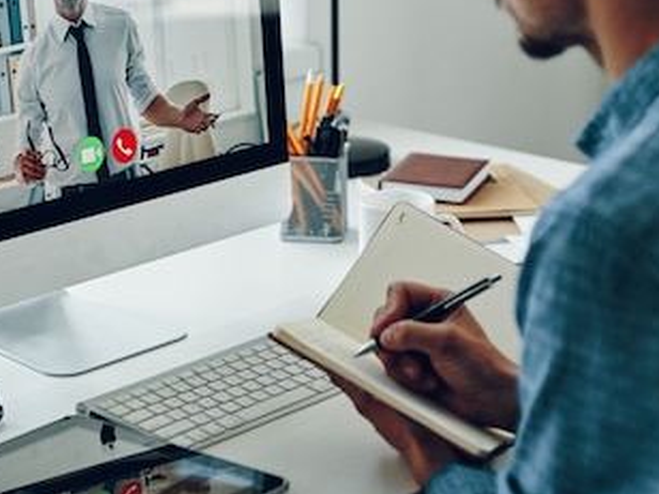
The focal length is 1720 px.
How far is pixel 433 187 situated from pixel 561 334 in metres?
1.00

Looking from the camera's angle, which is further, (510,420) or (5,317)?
(5,317)

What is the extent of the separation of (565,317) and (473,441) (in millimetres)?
317

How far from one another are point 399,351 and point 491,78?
1433 millimetres

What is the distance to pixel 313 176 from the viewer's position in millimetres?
1974

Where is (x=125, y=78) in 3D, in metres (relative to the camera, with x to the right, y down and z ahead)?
(-0.20, -0.16, 1.66)

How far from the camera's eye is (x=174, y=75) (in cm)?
171

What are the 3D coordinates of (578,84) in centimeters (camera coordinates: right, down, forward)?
(42, -27, 293)

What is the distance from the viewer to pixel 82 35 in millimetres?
1607

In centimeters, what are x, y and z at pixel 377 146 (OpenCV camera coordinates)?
(6, -13, 228)

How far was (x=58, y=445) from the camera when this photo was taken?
57.2 inches

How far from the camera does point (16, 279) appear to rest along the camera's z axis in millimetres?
1596

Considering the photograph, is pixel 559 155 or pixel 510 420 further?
pixel 559 155

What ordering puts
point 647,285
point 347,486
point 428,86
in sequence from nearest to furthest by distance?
point 647,285
point 347,486
point 428,86

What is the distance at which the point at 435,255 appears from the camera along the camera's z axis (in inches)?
65.0

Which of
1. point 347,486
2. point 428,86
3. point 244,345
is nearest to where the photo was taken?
point 347,486

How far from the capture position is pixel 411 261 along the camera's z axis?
1652 millimetres

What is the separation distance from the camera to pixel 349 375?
1441 millimetres

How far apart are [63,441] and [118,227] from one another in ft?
0.94

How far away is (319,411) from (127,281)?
40 centimetres

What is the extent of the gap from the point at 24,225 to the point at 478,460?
1.59 feet

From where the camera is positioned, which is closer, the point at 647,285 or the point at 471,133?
the point at 647,285

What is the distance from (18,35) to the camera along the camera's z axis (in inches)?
61.3
